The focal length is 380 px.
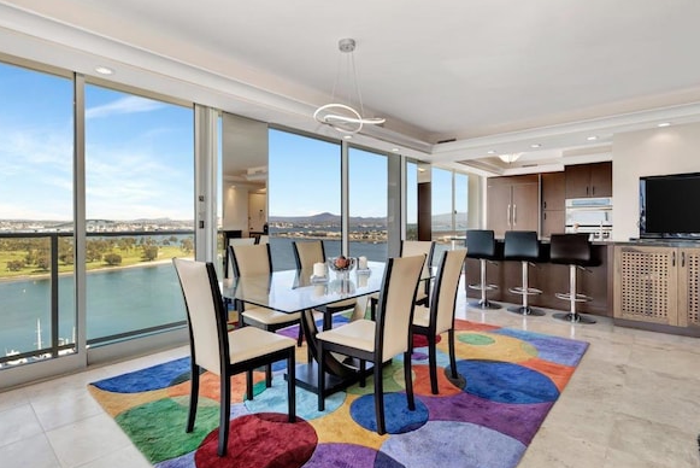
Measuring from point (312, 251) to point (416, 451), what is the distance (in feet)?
7.84

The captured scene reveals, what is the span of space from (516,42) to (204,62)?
106 inches

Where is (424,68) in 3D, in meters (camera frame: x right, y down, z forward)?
(0.74, -1.64, 3.80)

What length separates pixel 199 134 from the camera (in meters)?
3.95

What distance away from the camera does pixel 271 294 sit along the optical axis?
8.15 ft

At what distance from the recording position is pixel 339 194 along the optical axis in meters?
5.91

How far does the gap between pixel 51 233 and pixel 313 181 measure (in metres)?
3.36

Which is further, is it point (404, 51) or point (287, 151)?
point (287, 151)

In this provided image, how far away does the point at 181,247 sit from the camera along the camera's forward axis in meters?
3.98

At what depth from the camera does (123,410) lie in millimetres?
2435

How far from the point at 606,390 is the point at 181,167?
4244 mm

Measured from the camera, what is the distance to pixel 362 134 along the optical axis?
518cm

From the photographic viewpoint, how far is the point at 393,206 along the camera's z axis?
22.5ft

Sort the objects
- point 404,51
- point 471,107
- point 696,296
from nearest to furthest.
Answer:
point 404,51 < point 696,296 < point 471,107

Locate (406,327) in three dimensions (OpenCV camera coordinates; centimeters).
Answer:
(37, 61, 248)

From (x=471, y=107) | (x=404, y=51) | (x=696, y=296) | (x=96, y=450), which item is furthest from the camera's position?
(x=471, y=107)

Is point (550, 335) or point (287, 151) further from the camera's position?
point (287, 151)

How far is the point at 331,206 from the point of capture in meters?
5.88

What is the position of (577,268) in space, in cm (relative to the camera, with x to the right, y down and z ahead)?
(298, 45, 506)

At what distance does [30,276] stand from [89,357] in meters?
0.82

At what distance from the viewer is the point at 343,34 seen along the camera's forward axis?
3.11 m

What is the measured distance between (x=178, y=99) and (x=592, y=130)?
5.10 metres

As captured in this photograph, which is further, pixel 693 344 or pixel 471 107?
pixel 471 107
